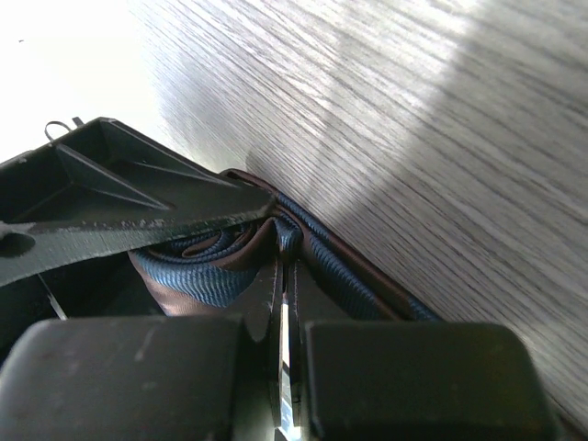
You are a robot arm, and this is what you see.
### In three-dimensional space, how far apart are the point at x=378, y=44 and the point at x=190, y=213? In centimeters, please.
roughly 8.0 cm

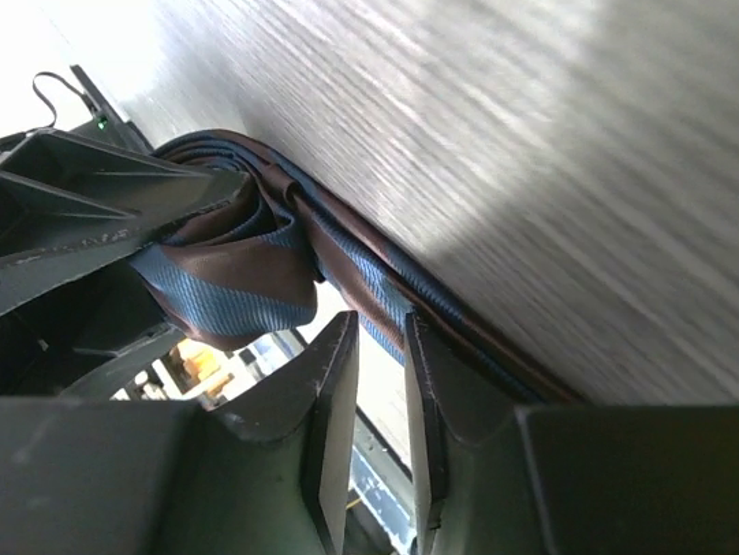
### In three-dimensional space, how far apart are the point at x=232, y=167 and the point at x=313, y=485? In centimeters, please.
roughly 13.4 cm

